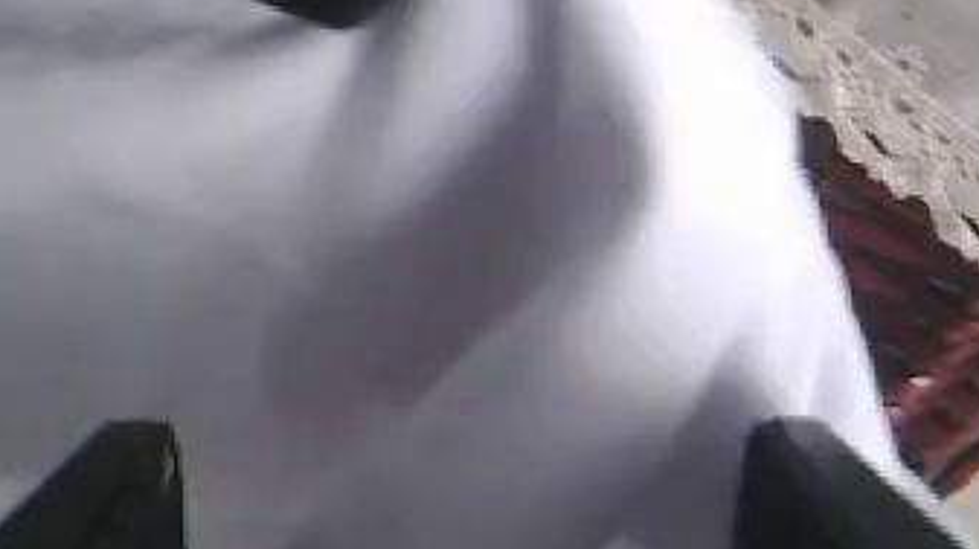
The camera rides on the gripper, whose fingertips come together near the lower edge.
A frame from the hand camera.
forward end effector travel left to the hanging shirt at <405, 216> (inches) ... 1
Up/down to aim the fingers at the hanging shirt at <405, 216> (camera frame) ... up
